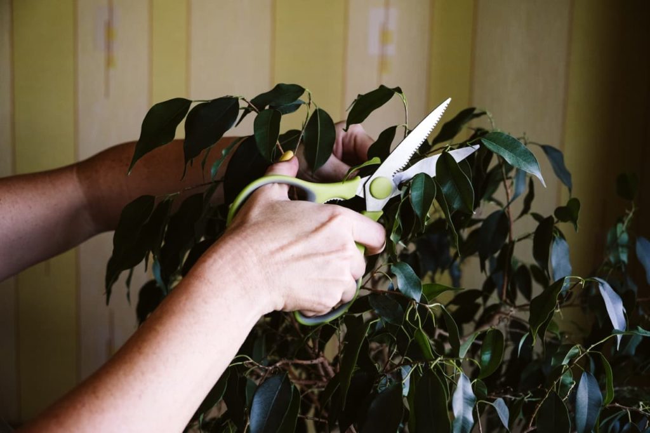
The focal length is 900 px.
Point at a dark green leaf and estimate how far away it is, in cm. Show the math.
Pixel: (351, 352)
Endpoints: (341, 406), (358, 317)
Size in pixels = √((358 - 341)² + (406 - 317)²) = 91 px
Physical size ≈ 7.0 cm
Distance = focal length × physical size / size in pixels = 900 × 7.0 / 91 = 69.2 cm
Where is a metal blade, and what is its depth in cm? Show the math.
Pixel: (402, 156)
Endpoints: (366, 208), (449, 98)
Size in pixels = √((449 - 366)² + (208 - 98)²) = 138 px
Physical size ≈ 10.8 cm
Distance = focal length × physical size / size in pixels = 900 × 10.8 / 138 = 70.4 cm
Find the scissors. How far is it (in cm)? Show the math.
Pixel: (364, 188)
Endpoints: (226, 223), (451, 100)
Size in pixels = √((451 - 226)² + (223 - 100)²) = 256 px
Physical size ≈ 20.2 cm
Distance = focal length × physical size / size in pixels = 900 × 20.2 / 256 = 71.0 cm
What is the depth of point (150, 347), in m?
0.599
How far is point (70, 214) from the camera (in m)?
0.931
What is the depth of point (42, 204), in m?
0.917
